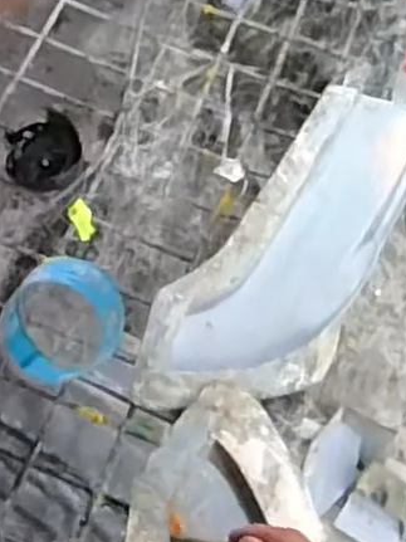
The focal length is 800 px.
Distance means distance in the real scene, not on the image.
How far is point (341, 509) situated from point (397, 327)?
0.397 m

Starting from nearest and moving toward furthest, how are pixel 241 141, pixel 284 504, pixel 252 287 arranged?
pixel 284 504 → pixel 252 287 → pixel 241 141

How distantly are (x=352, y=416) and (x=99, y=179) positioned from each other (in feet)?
2.798

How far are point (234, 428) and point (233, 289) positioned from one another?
0.124 meters

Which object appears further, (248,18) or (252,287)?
(248,18)

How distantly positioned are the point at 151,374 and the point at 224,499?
0.366 ft

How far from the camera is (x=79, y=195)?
0.723 meters

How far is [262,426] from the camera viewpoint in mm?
600

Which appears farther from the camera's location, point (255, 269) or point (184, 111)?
point (184, 111)

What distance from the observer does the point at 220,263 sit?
67.0cm

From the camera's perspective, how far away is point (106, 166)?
0.741 meters

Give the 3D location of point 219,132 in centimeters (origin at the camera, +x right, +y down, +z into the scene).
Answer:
(1.5, -13.3, 78.5)

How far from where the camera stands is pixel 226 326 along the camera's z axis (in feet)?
2.171

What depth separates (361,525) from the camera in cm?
134.1

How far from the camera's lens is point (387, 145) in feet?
2.407

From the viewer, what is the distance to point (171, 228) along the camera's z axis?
2.398 feet

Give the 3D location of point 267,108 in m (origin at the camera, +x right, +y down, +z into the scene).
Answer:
(0.062, -0.160, 0.809)

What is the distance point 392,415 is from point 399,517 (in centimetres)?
21.9

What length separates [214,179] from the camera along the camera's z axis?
753 mm

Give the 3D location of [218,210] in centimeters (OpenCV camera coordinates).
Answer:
(1.3, -5.5, 74.0)

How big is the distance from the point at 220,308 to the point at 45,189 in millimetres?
191

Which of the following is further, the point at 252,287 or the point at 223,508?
the point at 252,287

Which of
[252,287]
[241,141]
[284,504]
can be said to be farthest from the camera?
[241,141]
